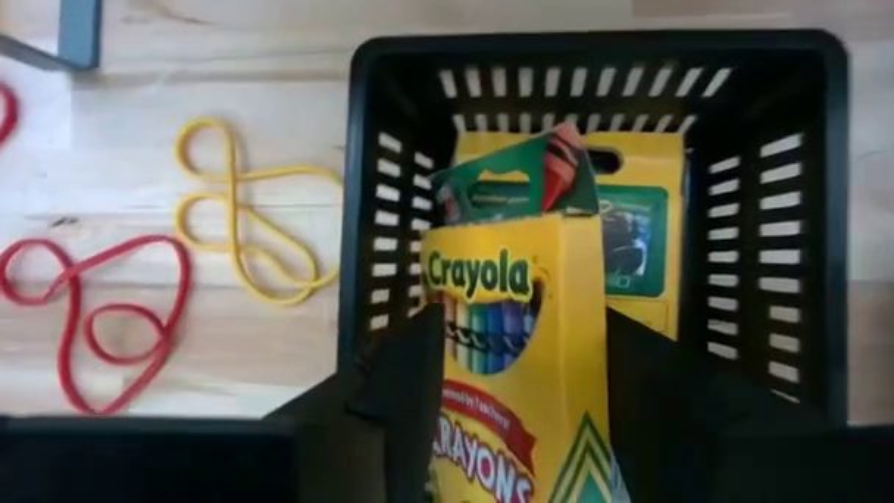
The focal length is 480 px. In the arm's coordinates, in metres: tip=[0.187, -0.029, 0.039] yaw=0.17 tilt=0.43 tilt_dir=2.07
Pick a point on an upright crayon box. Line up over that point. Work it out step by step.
Upright crayon box: pixel (513, 358)
Where the gripper would land: (517, 319)
Error right in the image ≈ -0.002 m
Error up in the image ≈ -0.009 m
Image right, in the arm's axes = (cos(yaw), sin(yaw)) = (cos(0.17), sin(0.17)) = (0.986, 0.169)
Image up, in the arm's axes = (-sin(yaw), cos(yaw)) = (-0.169, 0.986)
Move = error right * image right + error up * image up = -0.002 * (0.986, 0.169) + (-0.009) * (-0.169, 0.986) = (0.000, -0.009) m
New position = tip + move = (0.187, -0.029) + (0.000, -0.009) = (0.187, -0.038) m
Length of the move = sqrt(0.000^2 + (-0.009)^2) = 0.009 m
Lined up before moving (within 0.02 m)? 0.009 < 0.02, so yes
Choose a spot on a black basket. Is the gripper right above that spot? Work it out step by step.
Black basket: pixel (374, 225)
Where the gripper would land: (517, 319)
Error right in the image ≈ -0.037 m
Error up in the image ≈ 0.023 m
Image right, in the arm's axes = (cos(yaw), sin(yaw)) = (cos(0.17), sin(0.17)) = (0.986, 0.169)
Image up, in the arm's axes = (-sin(yaw), cos(yaw)) = (-0.169, 0.986)
Move = error right * image right + error up * image up = -0.037 * (0.986, 0.169) + 0.023 * (-0.169, 0.986) = (-0.040, 0.016) m
New position = tip + move = (0.187, -0.029) + (-0.040, 0.016) = (0.147, -0.013) m
Length of the move = sqrt((-0.040)^2 + 0.016^2) = 0.043 m
Lined up (within 0.02 m)? 0.043 >= 0.02, so no
